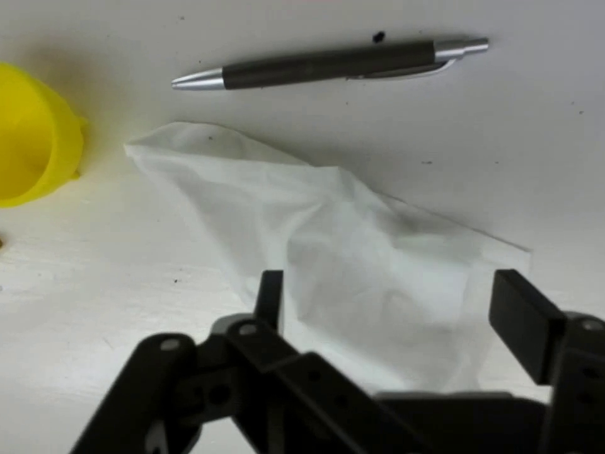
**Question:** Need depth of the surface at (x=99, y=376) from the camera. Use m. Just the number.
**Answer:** 0.241

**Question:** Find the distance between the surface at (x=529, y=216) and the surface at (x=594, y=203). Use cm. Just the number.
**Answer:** 2.7

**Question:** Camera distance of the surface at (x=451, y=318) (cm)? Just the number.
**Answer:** 21.5

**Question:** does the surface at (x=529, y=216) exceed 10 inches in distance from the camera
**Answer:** No.

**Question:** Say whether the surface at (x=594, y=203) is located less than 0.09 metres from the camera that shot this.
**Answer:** No.

